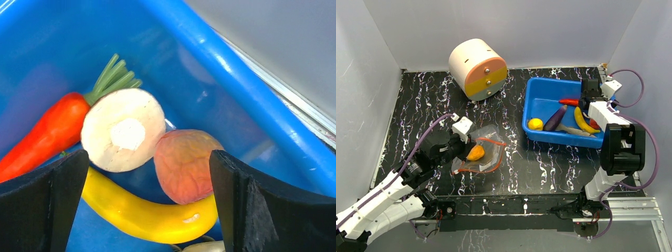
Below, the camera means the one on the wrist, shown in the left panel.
Query: Which way must you shift to be aligned with the orange carrot located at column 43, row 136: left or right? Answer in a sentence.
Result: To reach the orange carrot located at column 43, row 136, the hand has to go left.
Query: Which way must you shift to be aligned with the blue bin located at column 232, row 79: left or right? Answer in a sentence.
Result: To reach the blue bin located at column 232, row 79, the hand has to go right.
Query: Give the straight-line distance between the yellow banana located at column 148, row 213 and the tool tip. Report lengths in cm. Answer in a sentence.
Result: The distance from the fingertips to the yellow banana located at column 148, row 213 is 7.7 cm.
